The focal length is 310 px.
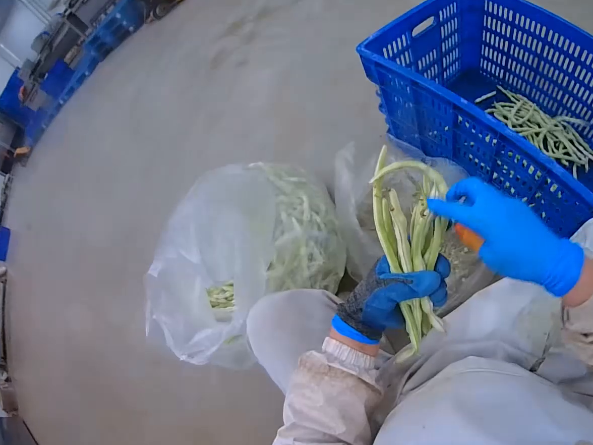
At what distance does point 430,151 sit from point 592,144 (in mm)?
590

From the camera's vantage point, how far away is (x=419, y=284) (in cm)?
29.7

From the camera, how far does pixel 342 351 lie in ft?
1.106

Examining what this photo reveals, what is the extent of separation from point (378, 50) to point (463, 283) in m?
0.630

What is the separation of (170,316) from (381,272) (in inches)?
19.15

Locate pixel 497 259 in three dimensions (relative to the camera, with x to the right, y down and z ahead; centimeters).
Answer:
(19.0, 3.3, 25.0)

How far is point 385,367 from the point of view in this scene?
0.417 m

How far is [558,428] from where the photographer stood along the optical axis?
13.4 centimetres

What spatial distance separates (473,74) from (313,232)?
2.891 feet

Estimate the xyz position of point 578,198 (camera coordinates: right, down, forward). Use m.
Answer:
(0.460, -0.058, 0.361)

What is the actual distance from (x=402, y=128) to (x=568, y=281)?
718mm

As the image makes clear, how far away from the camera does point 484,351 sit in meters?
0.377

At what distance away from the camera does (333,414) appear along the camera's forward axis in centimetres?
29.3

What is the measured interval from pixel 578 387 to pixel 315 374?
0.347 meters

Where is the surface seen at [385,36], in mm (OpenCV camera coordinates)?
(181, -471, 656)

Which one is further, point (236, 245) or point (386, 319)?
point (236, 245)

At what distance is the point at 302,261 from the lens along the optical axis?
68.6 centimetres

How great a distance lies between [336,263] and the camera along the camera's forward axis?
2.385 ft

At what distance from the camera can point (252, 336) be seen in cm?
45.3
